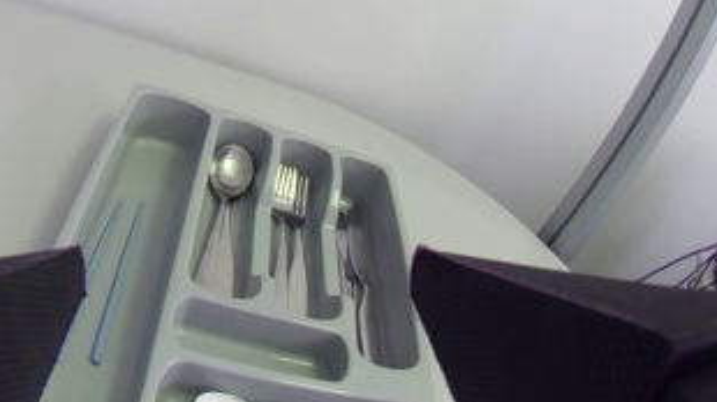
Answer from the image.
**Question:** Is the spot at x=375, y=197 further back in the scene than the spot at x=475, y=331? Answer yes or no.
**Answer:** Yes.

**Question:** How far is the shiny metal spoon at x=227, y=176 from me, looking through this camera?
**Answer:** 0.501 m.

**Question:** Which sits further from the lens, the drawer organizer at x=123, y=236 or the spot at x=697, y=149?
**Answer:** The spot at x=697, y=149.

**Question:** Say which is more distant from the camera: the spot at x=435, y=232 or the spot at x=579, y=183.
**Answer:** The spot at x=579, y=183.

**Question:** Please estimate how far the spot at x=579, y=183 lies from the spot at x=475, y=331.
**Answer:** 0.718 m.

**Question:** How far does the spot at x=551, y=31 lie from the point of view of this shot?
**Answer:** 0.800 m.

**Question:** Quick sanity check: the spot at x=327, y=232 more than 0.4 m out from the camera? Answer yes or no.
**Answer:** Yes.

